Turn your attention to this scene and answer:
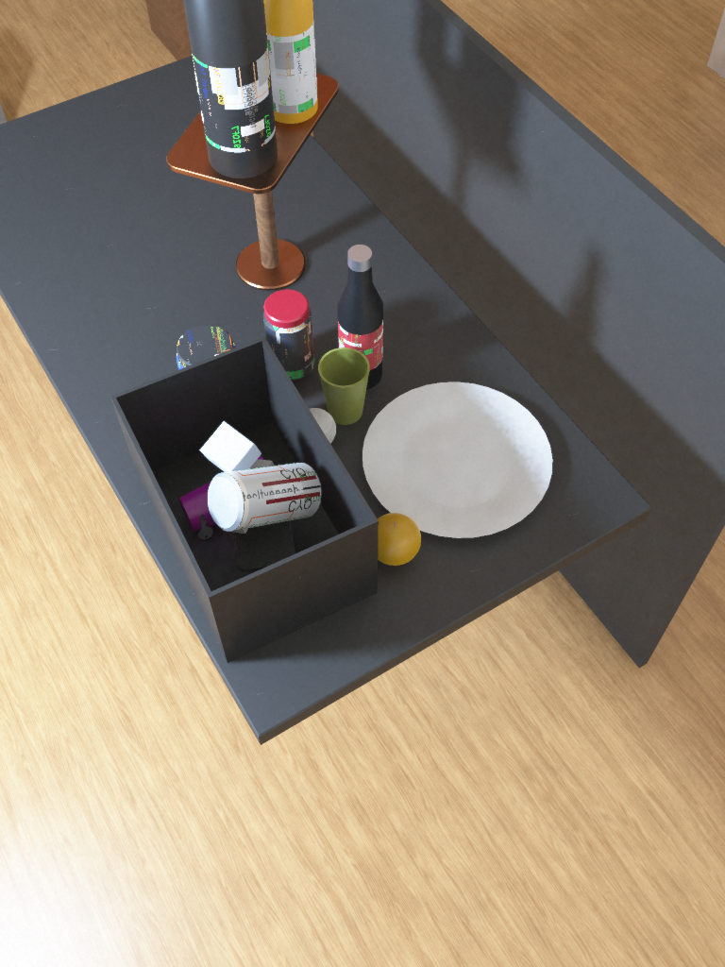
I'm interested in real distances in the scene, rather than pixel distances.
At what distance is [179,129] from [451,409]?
74.5cm

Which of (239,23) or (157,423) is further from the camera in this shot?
(157,423)

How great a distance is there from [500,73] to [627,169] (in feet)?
0.88

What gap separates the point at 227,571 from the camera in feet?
4.17

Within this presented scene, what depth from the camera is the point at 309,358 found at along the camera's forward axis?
1.42 m

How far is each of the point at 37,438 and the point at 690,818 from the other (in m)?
1.55

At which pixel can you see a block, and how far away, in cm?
(230, 449), 119.5 cm

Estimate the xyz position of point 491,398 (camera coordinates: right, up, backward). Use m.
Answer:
(0.177, 0.117, -1.405)

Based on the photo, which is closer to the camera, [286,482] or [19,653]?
[286,482]

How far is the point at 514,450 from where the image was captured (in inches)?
53.77

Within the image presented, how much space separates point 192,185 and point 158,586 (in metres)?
0.82

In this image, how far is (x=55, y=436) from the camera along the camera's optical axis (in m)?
2.28

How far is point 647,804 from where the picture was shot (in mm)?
1828

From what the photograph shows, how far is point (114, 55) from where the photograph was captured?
10.006 ft

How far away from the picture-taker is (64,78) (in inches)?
117.66

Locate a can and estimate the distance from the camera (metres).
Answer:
[263,496], 1.138 metres

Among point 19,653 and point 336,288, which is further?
point 19,653

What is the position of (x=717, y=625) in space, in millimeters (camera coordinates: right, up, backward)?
(701, -280, -2018)

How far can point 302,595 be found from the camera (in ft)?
3.82
